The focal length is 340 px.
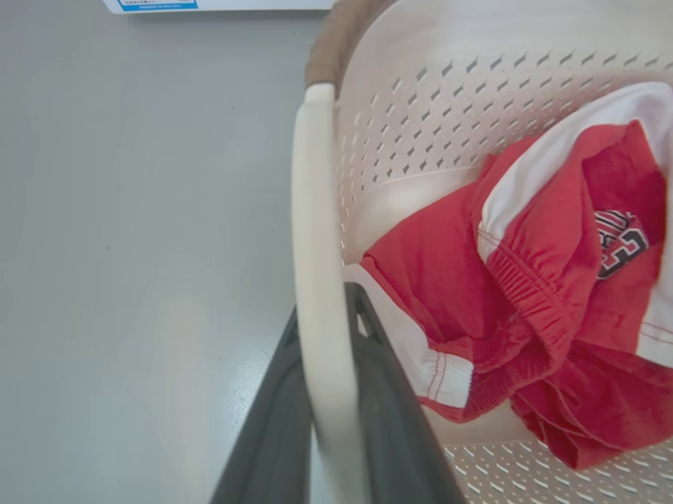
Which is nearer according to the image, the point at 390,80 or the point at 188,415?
the point at 390,80

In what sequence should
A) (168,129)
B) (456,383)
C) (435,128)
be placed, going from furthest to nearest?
(168,129) → (435,128) → (456,383)

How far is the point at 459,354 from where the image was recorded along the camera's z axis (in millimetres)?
154

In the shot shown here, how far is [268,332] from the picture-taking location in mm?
237

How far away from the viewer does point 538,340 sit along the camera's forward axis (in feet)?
0.53

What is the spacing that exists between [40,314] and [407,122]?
265mm

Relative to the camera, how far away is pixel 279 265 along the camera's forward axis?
24.6cm

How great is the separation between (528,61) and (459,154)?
0.190 feet

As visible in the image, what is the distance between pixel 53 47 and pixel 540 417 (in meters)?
0.42

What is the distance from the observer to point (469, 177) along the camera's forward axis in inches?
8.68

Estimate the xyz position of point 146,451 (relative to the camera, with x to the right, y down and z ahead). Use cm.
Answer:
(-12.4, 13.0, 21.7)

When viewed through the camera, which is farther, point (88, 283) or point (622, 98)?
point (88, 283)

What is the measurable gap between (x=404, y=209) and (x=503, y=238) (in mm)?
69

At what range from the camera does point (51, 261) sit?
0.762 ft

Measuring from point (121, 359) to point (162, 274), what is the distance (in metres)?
0.06

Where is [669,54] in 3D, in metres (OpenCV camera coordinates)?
(0.165, -0.098, 0.164)

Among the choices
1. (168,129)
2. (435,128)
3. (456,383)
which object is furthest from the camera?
(168,129)

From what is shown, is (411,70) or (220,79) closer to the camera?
(411,70)

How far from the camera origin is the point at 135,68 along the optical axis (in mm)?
261

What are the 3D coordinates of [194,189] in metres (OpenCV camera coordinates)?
(-0.102, -0.045, 0.250)

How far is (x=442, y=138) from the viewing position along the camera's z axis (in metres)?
0.20

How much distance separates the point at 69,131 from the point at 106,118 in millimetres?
28

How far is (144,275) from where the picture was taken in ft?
0.78
